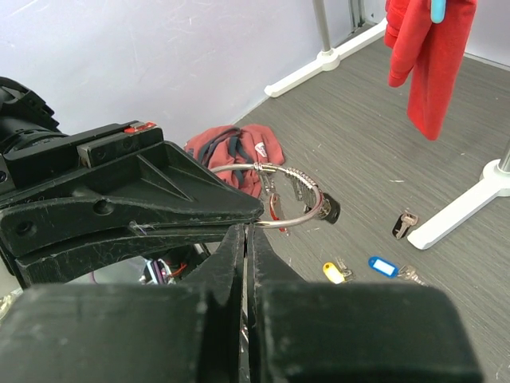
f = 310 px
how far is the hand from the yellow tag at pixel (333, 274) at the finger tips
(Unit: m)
0.424
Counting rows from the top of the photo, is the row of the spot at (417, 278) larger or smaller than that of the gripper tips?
larger
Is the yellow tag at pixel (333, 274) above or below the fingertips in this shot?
below
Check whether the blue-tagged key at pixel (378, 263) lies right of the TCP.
yes
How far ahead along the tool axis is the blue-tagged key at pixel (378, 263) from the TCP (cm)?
16.1
